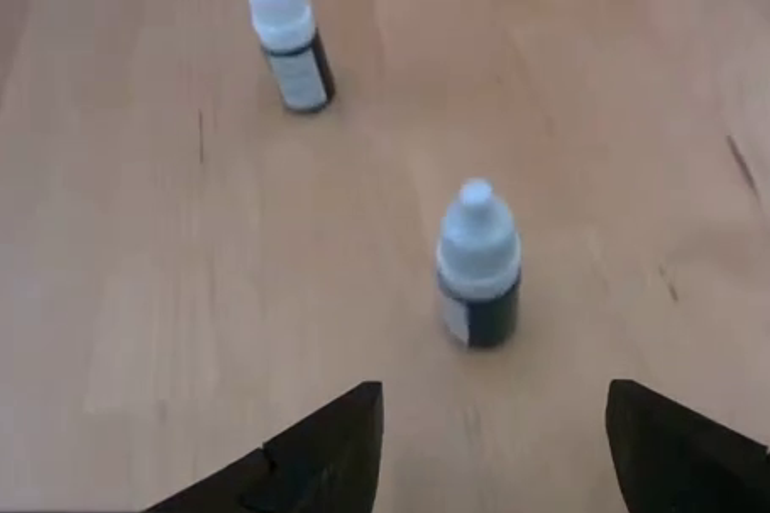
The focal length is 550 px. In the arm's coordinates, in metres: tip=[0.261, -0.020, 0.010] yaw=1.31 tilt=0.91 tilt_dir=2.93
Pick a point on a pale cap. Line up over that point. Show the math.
Pale cap: at (478, 270)
Going straight down, the gripper lands at: (501, 439)
Error right in the image ≈ -0.004 m
Error up in the image ≈ 0.025 m
Image right, in the arm's axes = (cos(yaw), sin(yaw)) = (cos(1.31), sin(1.31)) = (0.258, 0.966)
Image up, in the arm's axes = (-sin(yaw), cos(yaw)) = (-0.966, 0.258)
Move = error right × image right + error up × image up = -0.004 × (0.258, 0.966) + 0.025 × (-0.966, 0.258) = (-0.025, 0.003) m
Target = tip + move = (0.261, -0.020) + (-0.025, 0.003) = (0.236, -0.017) m
Distance to move = √((-0.025)² + 0.003²) = 0.025 m
Lined up already (within 0.02 m)? 0.025 ≥ 0.02, so no
